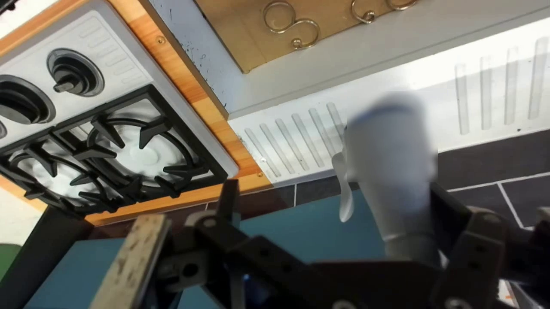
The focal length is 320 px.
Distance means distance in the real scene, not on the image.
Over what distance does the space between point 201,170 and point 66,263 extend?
0.275m

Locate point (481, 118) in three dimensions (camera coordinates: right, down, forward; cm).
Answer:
(19.6, -3.5, 29.9)

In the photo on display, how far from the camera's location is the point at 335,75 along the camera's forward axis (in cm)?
30.9

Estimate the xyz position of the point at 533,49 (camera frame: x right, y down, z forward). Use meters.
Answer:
(0.202, -0.083, 0.247)

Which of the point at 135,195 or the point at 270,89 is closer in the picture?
the point at 270,89

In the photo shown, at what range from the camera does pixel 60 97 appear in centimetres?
34.6

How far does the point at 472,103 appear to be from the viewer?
28.8 cm

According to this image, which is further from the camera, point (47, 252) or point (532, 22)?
point (47, 252)

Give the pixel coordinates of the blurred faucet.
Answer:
[391, 163]

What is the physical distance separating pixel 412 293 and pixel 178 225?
0.407m

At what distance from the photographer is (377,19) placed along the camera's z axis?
0.333 m

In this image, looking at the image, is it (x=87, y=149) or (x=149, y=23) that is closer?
(x=149, y=23)

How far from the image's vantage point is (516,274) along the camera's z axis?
0.373ft

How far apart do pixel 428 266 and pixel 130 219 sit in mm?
494

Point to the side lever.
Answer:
(343, 193)

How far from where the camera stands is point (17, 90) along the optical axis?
0.338m

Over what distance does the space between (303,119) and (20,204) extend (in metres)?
0.525

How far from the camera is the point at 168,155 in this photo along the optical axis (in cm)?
39.1

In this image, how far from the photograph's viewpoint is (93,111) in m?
0.357
